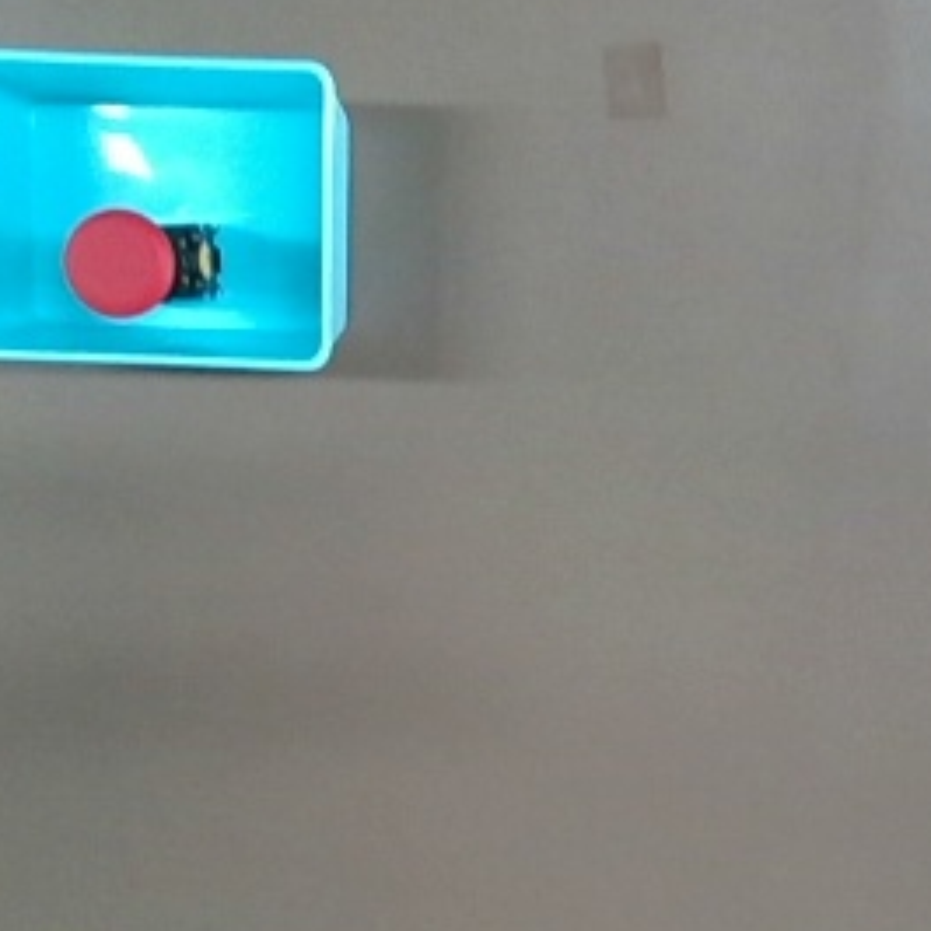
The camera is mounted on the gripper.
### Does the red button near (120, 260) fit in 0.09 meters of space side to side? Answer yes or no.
Yes

